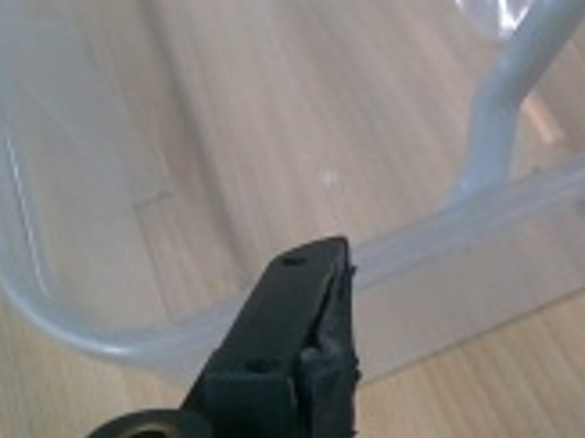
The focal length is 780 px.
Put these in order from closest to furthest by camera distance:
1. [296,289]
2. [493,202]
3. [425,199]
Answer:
[296,289], [493,202], [425,199]

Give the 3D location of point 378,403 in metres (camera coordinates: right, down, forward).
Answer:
(0.028, 0.059, 0.246)

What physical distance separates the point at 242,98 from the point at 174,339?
0.522 ft

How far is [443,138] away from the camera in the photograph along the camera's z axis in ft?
0.93

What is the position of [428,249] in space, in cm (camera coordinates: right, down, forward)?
(2.9, 0.6, 16.3)

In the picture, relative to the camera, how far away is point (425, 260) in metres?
0.16

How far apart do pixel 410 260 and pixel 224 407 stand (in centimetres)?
9.6

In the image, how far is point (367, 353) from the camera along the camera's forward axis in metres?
0.22

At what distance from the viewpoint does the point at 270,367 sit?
75mm

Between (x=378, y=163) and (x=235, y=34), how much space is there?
0.08 metres

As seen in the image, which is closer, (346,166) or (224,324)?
(224,324)

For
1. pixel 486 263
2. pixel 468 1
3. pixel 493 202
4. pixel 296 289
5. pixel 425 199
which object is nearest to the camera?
pixel 296 289

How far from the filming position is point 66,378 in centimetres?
27.0

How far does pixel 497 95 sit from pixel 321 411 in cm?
9.9

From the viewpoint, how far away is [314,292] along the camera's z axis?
0.09 meters

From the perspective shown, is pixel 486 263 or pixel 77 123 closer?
pixel 486 263

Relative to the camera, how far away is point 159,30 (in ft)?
1.08

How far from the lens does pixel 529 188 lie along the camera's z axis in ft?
0.52

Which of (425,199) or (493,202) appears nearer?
(493,202)

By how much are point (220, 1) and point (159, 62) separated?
36 mm

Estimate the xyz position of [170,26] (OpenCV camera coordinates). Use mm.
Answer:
(-46, -77, 329)

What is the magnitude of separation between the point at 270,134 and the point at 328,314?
0.21 m

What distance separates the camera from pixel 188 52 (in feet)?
1.06
